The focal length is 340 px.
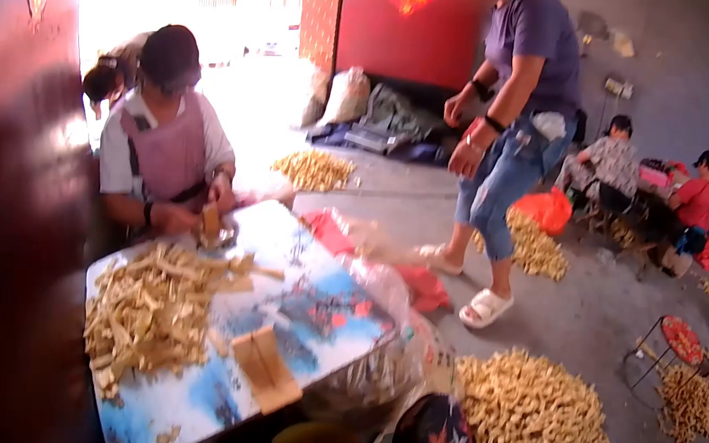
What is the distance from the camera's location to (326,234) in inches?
49.47

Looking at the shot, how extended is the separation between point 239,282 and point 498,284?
2.972 feet

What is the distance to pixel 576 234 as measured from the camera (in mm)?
1728

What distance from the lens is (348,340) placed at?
22.96 inches

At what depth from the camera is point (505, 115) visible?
81.7 centimetres

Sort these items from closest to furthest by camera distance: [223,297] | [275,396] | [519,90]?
[275,396], [223,297], [519,90]

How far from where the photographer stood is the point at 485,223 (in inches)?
39.62

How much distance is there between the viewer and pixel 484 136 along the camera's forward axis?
0.86 meters

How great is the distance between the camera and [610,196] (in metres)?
1.58

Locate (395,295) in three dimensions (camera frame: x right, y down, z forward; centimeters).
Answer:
(8.4, 15.4, 69.0)

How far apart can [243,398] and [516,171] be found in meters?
0.93

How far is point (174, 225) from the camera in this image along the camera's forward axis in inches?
31.10

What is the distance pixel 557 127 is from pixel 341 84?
2047mm

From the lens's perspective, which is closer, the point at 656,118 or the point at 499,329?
the point at 499,329

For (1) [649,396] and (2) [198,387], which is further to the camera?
(1) [649,396]

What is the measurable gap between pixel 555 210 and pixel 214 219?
68.21 inches

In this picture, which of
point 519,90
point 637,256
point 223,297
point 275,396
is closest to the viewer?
point 275,396

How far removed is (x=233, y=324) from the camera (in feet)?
1.93

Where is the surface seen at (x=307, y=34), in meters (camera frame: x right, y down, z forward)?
(-0.433, -1.666, 2.650)

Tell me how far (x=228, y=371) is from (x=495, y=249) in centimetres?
88.2

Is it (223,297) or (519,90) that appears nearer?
(223,297)

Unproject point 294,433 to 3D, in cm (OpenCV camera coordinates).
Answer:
(-14.6, 46.7, 64.4)

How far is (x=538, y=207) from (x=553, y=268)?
0.45 metres
